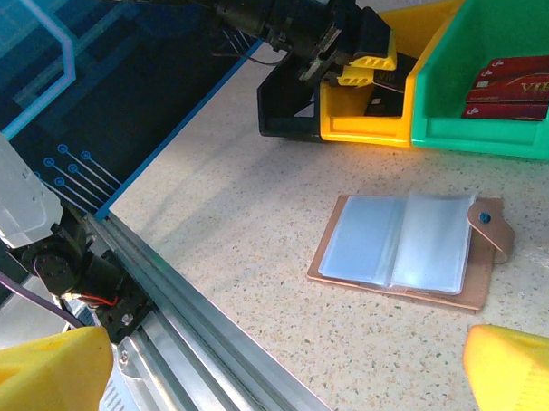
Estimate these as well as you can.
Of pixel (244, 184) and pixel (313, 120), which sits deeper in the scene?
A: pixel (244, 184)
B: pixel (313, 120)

A

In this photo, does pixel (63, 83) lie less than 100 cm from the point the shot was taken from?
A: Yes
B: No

A

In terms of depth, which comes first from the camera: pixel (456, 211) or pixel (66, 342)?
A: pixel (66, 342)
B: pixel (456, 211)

A

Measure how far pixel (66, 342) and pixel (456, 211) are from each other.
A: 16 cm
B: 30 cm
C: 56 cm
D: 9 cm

B

